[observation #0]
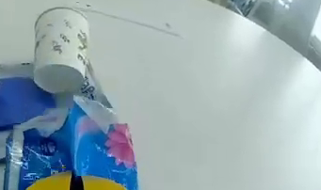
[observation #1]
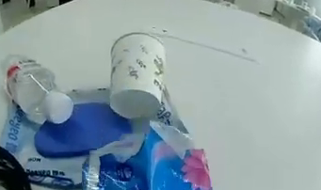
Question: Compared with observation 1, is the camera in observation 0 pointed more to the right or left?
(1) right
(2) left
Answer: 1

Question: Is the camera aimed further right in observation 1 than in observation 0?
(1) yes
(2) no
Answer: 2

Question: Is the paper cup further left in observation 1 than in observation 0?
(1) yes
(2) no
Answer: 2

